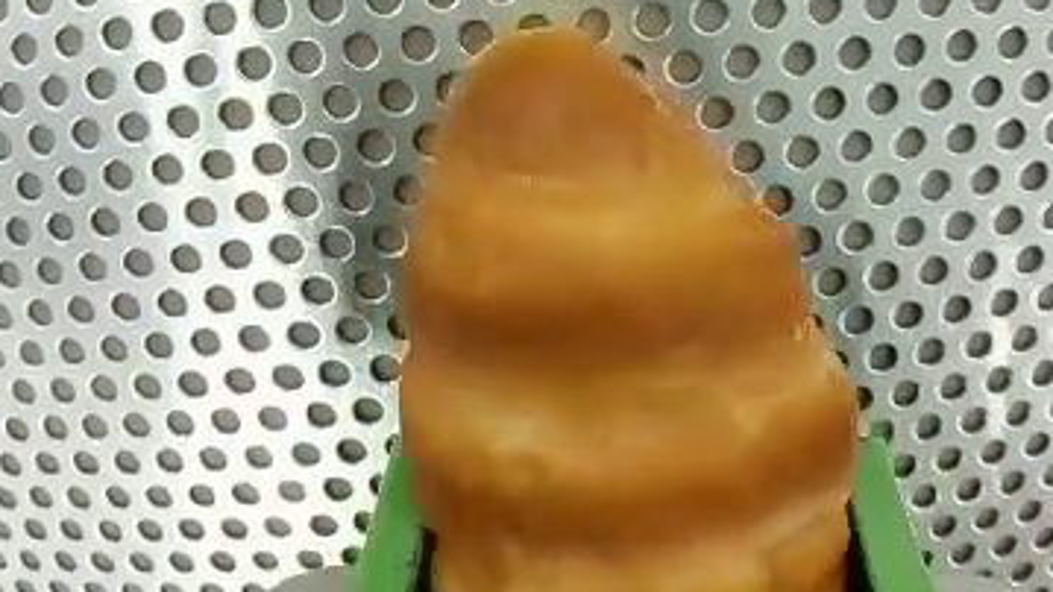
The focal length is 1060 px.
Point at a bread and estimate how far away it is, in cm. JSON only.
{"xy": [626, 394], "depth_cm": 10.4}
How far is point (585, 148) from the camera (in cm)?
10.8
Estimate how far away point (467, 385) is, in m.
0.107
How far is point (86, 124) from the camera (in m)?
0.143
